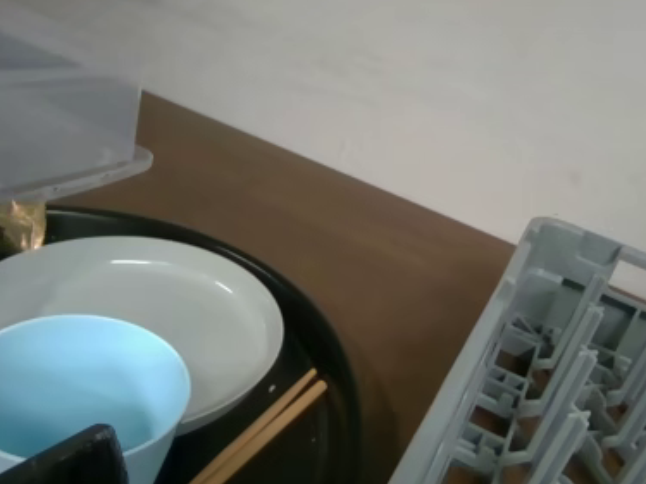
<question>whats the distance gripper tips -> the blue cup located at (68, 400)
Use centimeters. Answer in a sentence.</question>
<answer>The gap is 19.6 cm.</answer>
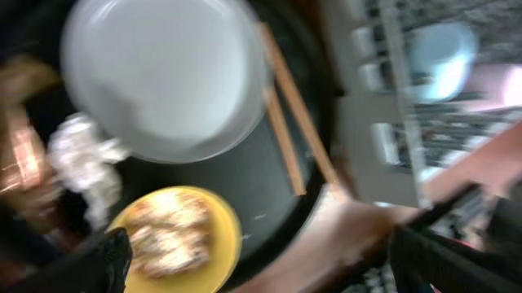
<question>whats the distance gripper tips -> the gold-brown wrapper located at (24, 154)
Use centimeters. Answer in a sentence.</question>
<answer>The gap is 21.8 cm.</answer>
